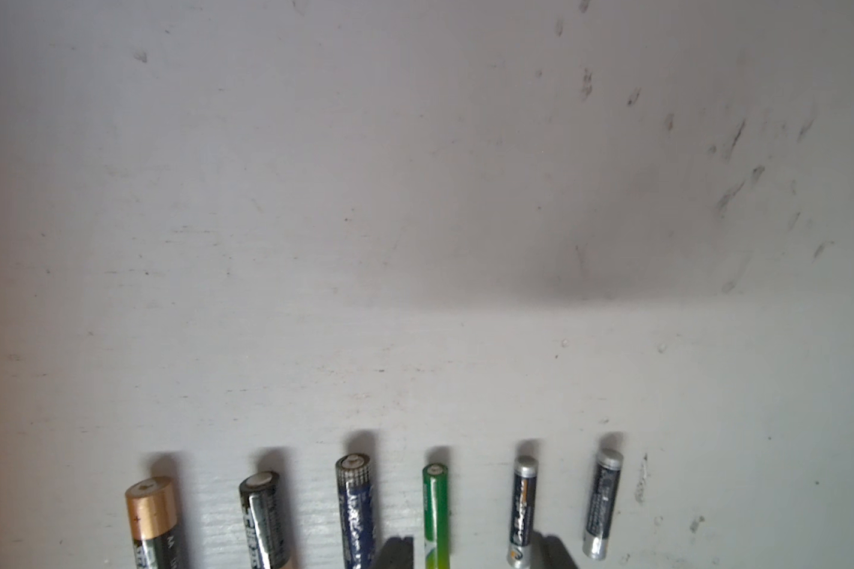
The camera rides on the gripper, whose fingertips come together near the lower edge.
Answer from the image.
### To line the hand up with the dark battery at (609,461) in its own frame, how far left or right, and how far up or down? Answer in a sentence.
To center the dark battery at (609,461) on the tool axis, the gripper moves 2.2 inches to the right and 1.1 inches down.

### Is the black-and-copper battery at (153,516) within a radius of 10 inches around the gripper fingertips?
yes

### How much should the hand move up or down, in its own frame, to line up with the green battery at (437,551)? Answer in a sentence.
The gripper's vertical error to the green battery at (437,551), expressed in its own frame, is 2.3 inches down.

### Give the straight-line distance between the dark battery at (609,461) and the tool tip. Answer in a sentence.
From the end effector fingertips to the dark battery at (609,461) it is 3.4 inches.

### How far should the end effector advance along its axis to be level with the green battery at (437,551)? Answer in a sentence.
Along where the gripper points, the separation between its tips and the green battery at (437,551) is 1.7 inches.

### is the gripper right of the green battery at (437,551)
yes

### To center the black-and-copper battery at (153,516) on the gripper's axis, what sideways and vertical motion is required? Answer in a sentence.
The sideways and vertical offset from the gripper's axis to the black-and-copper battery at (153,516) is 4.5 inches to the left and 1.4 inches down.

